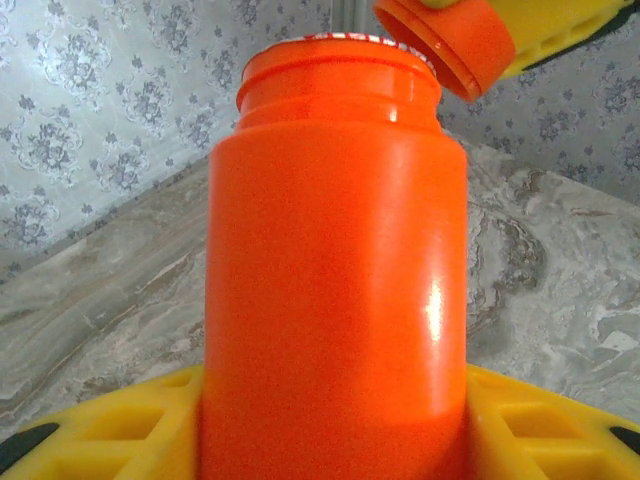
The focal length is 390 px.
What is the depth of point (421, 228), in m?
0.061
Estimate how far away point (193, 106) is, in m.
0.504
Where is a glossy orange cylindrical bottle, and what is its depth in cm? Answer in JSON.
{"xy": [336, 269], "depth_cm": 5.8}
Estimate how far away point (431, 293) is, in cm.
6.2
